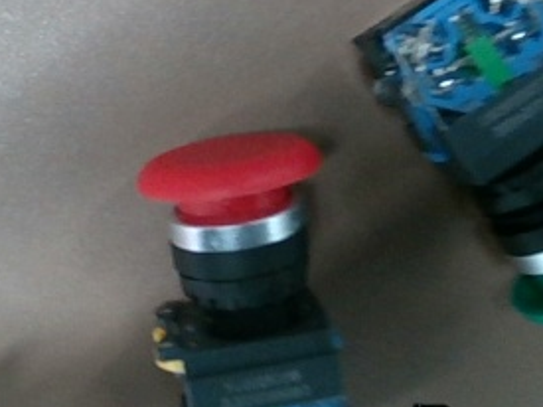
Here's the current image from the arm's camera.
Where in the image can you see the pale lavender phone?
This image doesn't seem to have a pale lavender phone in it.

Give a pixel on the red-capped button, and its distance along the optical axis in inches.
(245,328), 6.4 in

Point to the green-capped button.
(524,153)

